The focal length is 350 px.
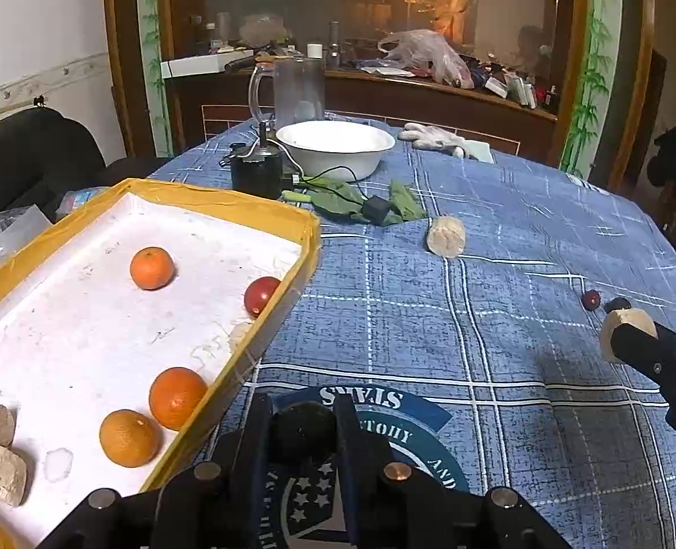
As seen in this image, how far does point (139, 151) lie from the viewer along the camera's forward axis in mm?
1212

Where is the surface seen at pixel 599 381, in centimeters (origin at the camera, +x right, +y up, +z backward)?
(21.6, -7.8, -22.2)

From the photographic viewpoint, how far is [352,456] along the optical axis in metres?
0.09

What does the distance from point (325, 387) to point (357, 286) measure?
0.326 ft

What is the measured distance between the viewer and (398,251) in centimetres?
31.7

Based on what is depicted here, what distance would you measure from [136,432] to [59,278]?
0.663 feet

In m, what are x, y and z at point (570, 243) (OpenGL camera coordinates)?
(0.302, 0.047, -0.388)

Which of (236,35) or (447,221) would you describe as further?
(236,35)

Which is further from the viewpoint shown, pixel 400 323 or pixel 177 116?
pixel 177 116

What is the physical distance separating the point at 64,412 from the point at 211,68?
3.299 feet

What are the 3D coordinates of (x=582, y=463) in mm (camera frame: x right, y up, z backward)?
(166, -115, -167)

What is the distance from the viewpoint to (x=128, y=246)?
296 mm

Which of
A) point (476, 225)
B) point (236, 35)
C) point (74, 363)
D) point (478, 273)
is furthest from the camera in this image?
point (236, 35)

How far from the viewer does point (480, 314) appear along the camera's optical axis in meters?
0.27

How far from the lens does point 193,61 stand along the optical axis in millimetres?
857

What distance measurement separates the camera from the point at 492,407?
20.3 cm

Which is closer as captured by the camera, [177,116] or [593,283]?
[593,283]

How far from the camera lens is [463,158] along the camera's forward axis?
1.742 feet

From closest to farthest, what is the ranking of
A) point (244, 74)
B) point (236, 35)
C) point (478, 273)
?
1. point (478, 273)
2. point (244, 74)
3. point (236, 35)

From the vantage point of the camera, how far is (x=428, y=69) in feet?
2.84

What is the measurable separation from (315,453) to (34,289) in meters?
0.30

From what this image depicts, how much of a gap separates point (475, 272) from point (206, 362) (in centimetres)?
23.9

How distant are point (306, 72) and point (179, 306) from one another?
0.40m
